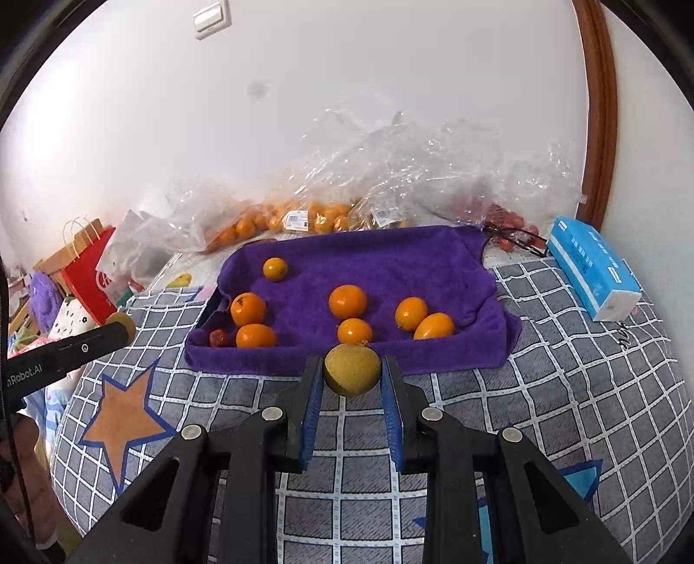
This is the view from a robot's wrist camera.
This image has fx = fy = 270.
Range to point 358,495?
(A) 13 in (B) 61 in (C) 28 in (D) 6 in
(D) 6 in
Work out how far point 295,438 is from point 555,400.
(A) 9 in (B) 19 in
(A) 9 in
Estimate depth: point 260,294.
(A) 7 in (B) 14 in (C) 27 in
(B) 14 in
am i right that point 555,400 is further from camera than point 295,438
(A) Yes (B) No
(A) Yes
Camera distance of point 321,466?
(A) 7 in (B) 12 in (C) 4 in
(A) 7 in
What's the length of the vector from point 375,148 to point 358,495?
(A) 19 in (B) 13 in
(A) 19 in
